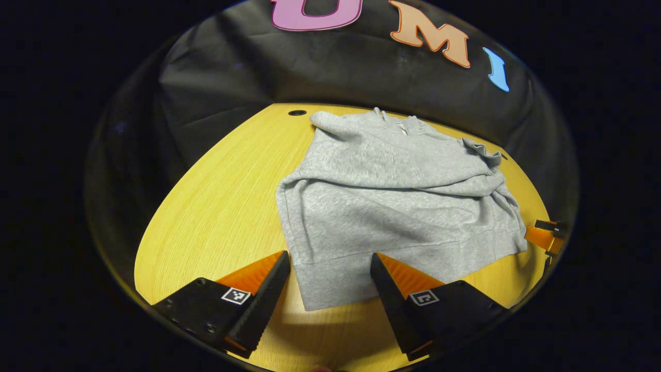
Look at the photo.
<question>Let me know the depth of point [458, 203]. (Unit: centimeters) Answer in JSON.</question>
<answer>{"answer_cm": 19}</answer>
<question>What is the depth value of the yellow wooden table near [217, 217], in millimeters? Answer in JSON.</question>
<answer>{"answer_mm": 171}</answer>
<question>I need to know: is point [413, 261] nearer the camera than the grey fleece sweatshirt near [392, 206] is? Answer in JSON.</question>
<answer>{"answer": true}</answer>
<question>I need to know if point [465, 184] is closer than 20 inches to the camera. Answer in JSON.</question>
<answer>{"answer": true}</answer>
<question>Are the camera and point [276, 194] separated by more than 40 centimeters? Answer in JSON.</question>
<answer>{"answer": false}</answer>
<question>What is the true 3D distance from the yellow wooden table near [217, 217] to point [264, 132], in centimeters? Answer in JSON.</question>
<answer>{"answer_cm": 26}</answer>
